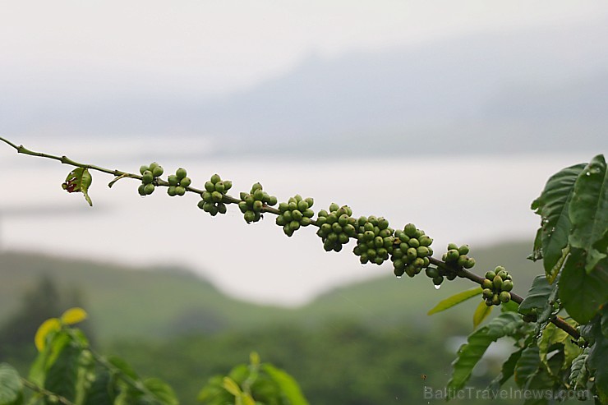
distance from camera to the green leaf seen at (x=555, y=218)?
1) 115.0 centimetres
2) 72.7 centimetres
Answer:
1
